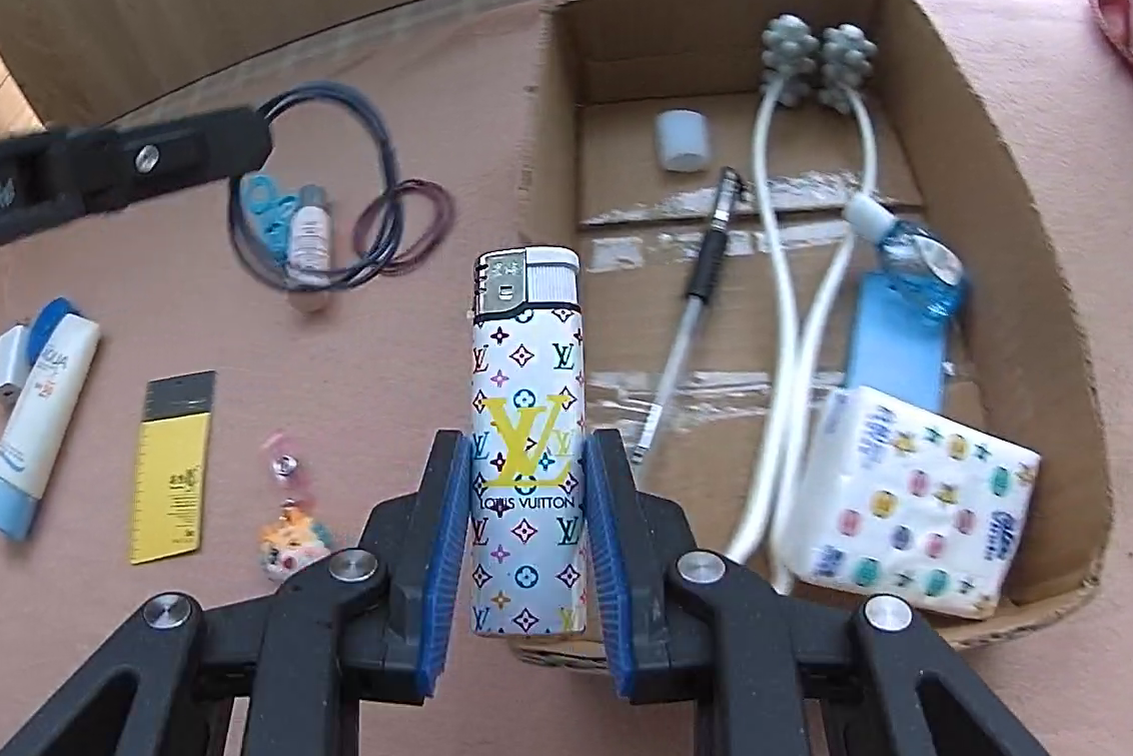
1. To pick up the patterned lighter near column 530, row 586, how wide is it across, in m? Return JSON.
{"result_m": 0.021}
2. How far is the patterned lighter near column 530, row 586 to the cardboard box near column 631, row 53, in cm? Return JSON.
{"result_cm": 24.2}
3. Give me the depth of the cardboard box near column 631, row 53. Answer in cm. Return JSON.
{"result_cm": 27.4}
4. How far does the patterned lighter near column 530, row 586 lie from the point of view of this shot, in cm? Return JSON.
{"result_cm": 10.7}
